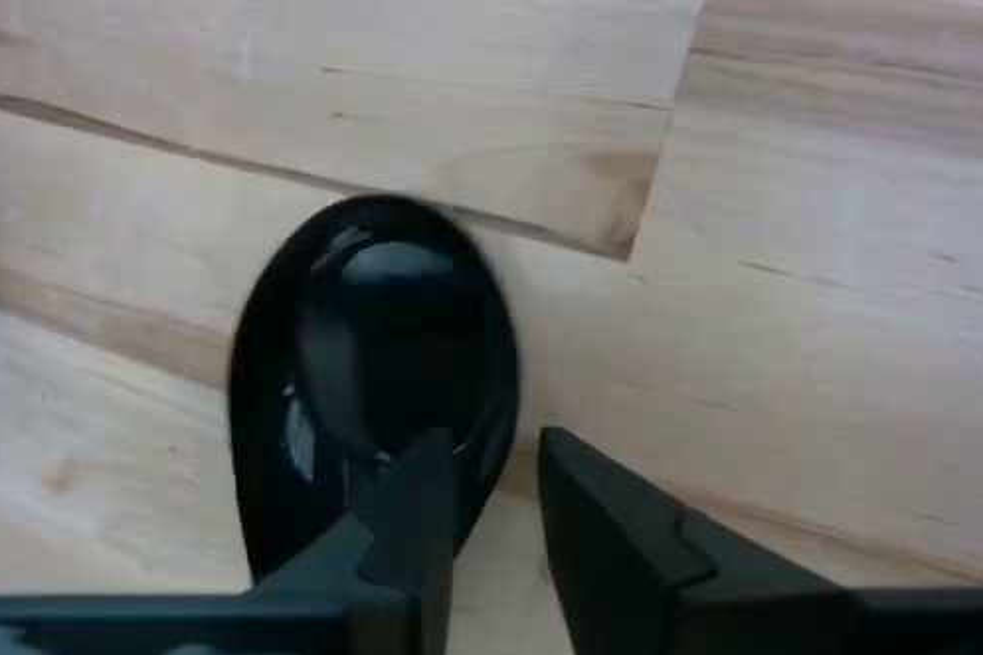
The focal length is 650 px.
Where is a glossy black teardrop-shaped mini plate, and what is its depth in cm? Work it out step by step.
Position in the image: (376, 353)
Endpoints: (230, 402), (517, 352)
Size in the image = √((517 - 230)² + (402 - 352)²) = 291 px
Physical size ≈ 5.4 cm
Distance = focal length · physical size / size in the image = 650 · 5.4 / 291 = 12.1 cm
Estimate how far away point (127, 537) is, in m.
0.142
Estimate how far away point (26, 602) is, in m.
0.035
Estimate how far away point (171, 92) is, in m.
0.123
